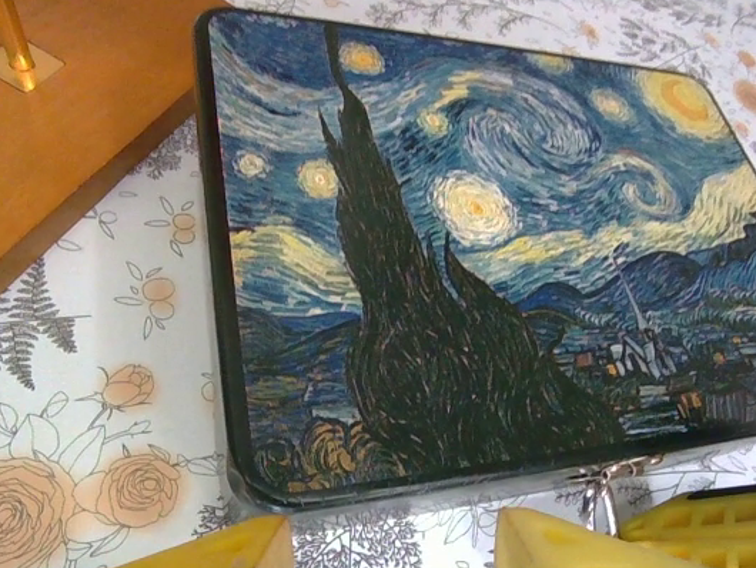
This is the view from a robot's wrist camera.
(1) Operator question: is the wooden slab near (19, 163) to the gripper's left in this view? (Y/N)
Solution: Y
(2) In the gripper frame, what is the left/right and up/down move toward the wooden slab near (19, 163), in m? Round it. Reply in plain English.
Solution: To line the gripper up with the wooden slab near (19, 163) in its own frame, it should move 0.15 metres left and 0.04 metres up.
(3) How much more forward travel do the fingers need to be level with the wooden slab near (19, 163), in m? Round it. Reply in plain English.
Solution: Only counting the approach direction, the wooden slab near (19, 163) is forward of the fingertip plane by 0.16 metres.
